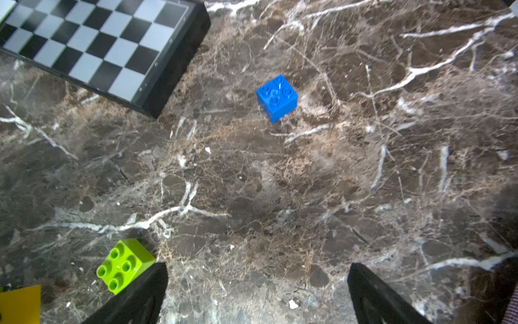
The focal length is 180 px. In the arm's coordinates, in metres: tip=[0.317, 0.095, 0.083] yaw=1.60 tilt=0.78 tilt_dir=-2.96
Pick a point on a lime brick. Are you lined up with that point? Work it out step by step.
Lime brick: pixel (124, 265)
Going straight down, the gripper lands at: (269, 251)
Error right in the picture ≈ -0.124 m
Error up in the picture ≈ -0.010 m
Picture right, in the arm's axes = (cos(yaw), sin(yaw)) = (cos(1.60), sin(1.60)) = (-0.029, 1.000)
Picture up, in the arm's axes = (-sin(yaw), cos(yaw)) = (-1.000, -0.029)
Move = error right × picture right + error up × picture up = -0.124 × (-0.029, 1.000) + (-0.010) × (-1.000, -0.029) = (0.014, -0.124) m
New position = tip + move = (0.317, 0.095) + (0.014, -0.124) = (0.331, -0.029) m
Length of the move = √(0.014² + (-0.124)²) = 0.125 m
Lined up (within 0.02 m)? 0.125 ≥ 0.02, so no
